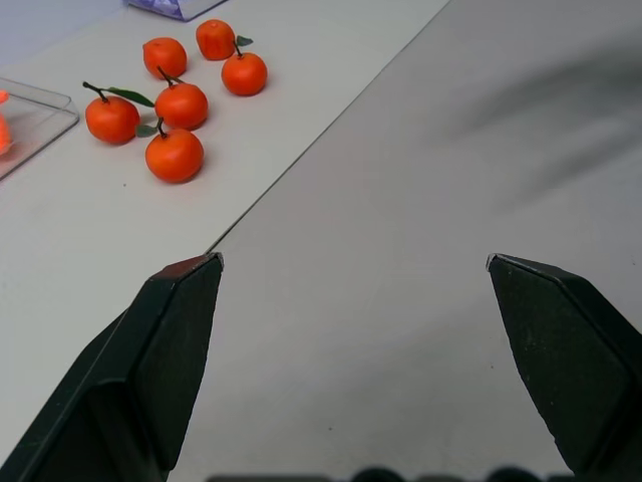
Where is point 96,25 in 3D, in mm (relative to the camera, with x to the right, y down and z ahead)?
(-291, -281, 505)

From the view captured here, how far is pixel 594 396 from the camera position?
0.215 ft

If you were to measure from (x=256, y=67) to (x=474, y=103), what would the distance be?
0.194 metres

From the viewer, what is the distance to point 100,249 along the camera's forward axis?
0.880ft

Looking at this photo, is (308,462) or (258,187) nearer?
(308,462)

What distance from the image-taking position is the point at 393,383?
19.0 centimetres

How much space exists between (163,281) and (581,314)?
77mm

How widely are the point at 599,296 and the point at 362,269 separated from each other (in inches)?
6.59

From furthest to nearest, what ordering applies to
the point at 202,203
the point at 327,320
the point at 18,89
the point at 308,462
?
the point at 18,89 → the point at 202,203 → the point at 327,320 → the point at 308,462

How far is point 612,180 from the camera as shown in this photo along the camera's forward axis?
0.262m

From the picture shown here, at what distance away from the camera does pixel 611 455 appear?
2.48 inches

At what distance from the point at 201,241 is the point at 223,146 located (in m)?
0.101

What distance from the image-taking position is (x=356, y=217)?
0.866ft

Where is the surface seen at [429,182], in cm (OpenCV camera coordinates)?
(7.6, -4.2, 27.7)

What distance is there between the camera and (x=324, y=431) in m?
0.183

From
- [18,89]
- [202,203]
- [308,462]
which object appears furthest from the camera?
[18,89]

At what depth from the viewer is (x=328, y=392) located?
0.194 meters

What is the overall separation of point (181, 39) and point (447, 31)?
30.5 centimetres

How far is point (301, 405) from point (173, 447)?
0.130 meters

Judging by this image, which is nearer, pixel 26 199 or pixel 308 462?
pixel 308 462

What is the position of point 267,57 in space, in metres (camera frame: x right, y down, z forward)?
(-0.057, -0.197, 0.418)

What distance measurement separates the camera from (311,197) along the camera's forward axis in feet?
0.920
